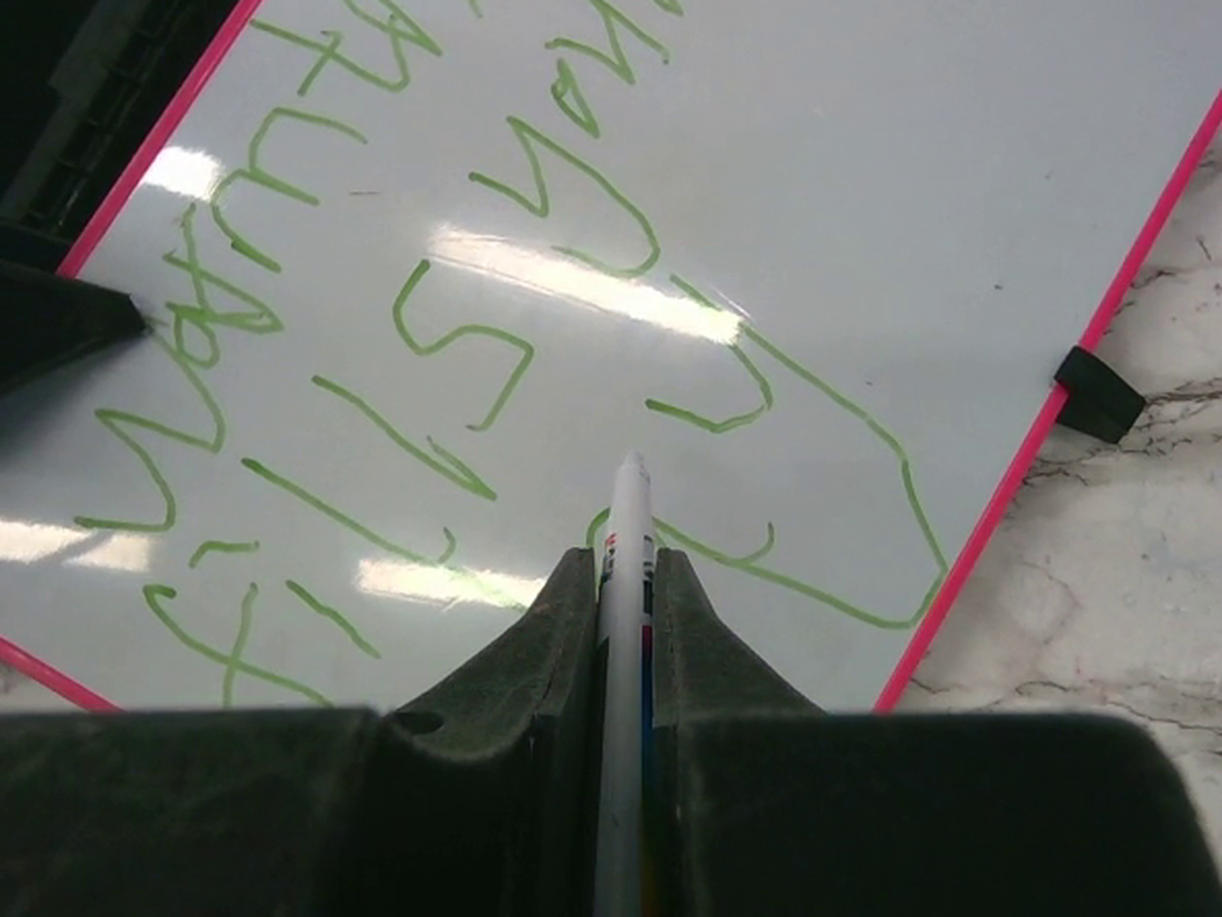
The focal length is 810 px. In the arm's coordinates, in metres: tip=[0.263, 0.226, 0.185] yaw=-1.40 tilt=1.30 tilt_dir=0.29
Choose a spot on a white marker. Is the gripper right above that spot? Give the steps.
White marker: at (616, 893)
Going straight down, the gripper lands at: (632, 572)
Offset right in the picture ≈ 0.020 m
Offset up in the picture ≈ -0.048 m
Picture right, in the arm's axes = (cos(yaw), sin(yaw)) = (cos(-1.40), sin(-1.40)) = (0.170, -0.985)
Picture up, in the arm's axes = (-sin(yaw), cos(yaw)) = (0.985, 0.170)
Move = offset right × picture right + offset up × picture up = 0.020 × (0.170, -0.985) + (-0.048) × (0.985, 0.170) = (-0.044, -0.028) m
Target = tip + move = (0.263, 0.226) + (-0.044, -0.028) = (0.219, 0.198) m
Distance to move = √((-0.044)² + (-0.028)²) = 0.052 m
Lined up (within 0.02 m)? 0.052 ≥ 0.02, so no
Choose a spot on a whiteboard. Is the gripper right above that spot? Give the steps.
Whiteboard: at (461, 234)
Going straight down, the gripper lands at: (632, 572)
Offset right in the picture ≈ -0.081 m
Offset up in the picture ≈ 0.132 m
Picture right, in the arm's axes = (cos(yaw), sin(yaw)) = (cos(-1.40), sin(-1.40)) = (0.170, -0.985)
Picture up, in the arm's axes = (-sin(yaw), cos(yaw)) = (0.985, 0.170)
Move = offset right × picture right + offset up × picture up = -0.081 × (0.170, -0.985) + 0.132 × (0.985, 0.170) = (0.116, 0.102) m
Target = tip + move = (0.263, 0.226) + (0.116, 0.102) = (0.379, 0.328) m
Distance to move = √(0.116² + 0.102²) = 0.154 m
Lined up (within 0.02 m)? 0.154 ≥ 0.02, so no
